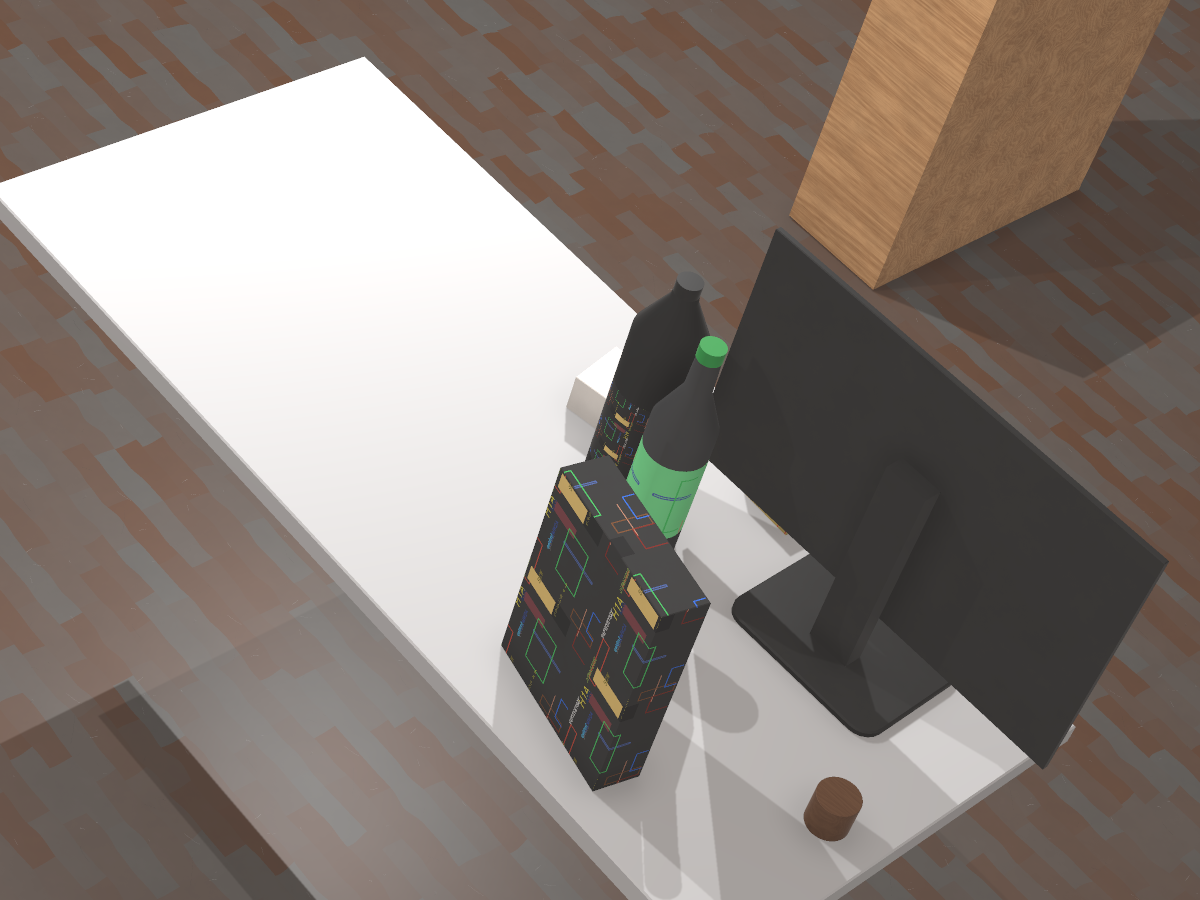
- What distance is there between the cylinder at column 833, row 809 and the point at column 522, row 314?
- 0.78 m
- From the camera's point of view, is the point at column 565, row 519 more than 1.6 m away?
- Yes
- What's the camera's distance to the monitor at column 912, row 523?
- 2.68 m
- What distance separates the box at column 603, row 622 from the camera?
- 2.56 m
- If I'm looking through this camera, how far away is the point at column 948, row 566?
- 2.70 m
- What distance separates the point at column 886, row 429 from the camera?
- 2.69 m
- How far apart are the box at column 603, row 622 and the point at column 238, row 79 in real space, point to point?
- 2.21 m
